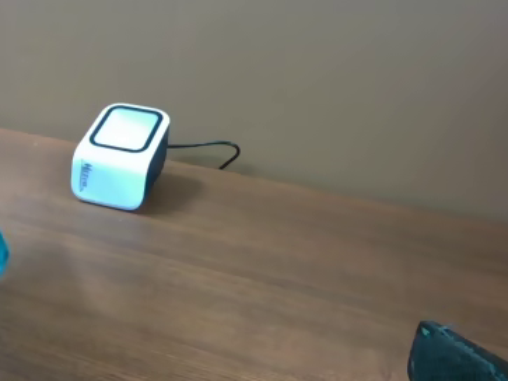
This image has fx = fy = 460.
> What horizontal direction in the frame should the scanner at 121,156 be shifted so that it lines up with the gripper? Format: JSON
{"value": "right"}
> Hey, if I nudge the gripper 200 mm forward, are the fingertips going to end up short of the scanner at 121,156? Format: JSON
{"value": true}
